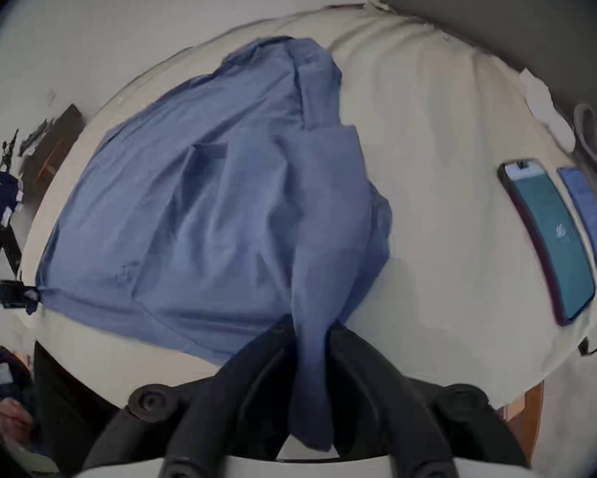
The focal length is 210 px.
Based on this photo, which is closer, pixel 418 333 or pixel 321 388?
pixel 321 388

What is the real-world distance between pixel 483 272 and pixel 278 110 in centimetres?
24.9

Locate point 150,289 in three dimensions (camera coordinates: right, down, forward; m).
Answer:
(-0.132, 0.046, 0.155)

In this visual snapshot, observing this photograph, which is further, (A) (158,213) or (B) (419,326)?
(A) (158,213)

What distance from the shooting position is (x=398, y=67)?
22.8cm

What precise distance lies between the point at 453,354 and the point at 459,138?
19.7cm

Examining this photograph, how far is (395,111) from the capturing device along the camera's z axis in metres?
0.186

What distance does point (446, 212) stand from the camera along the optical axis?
0.133 m

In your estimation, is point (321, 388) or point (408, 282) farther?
point (408, 282)

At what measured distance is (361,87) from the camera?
21.6cm

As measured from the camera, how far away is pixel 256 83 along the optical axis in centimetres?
25.2

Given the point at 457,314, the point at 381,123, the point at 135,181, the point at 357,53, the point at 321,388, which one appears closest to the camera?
the point at 321,388

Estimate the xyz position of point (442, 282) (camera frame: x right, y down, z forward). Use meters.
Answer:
(0.094, 0.030, 0.115)

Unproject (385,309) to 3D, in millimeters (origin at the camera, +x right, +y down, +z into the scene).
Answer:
(53, 44, 118)

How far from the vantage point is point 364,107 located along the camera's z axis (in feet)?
0.648

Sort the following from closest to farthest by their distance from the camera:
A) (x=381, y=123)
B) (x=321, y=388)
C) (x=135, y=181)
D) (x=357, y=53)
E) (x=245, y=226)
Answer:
1. (x=321, y=388)
2. (x=245, y=226)
3. (x=381, y=123)
4. (x=135, y=181)
5. (x=357, y=53)

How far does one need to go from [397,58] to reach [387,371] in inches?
16.58

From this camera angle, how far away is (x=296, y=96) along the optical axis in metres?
0.213

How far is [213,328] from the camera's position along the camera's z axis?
0.451 feet

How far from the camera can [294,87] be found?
21.9cm

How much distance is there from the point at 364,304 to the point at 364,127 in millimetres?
165

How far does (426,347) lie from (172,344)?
18.3 centimetres

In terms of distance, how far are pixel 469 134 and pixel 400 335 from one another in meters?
0.211
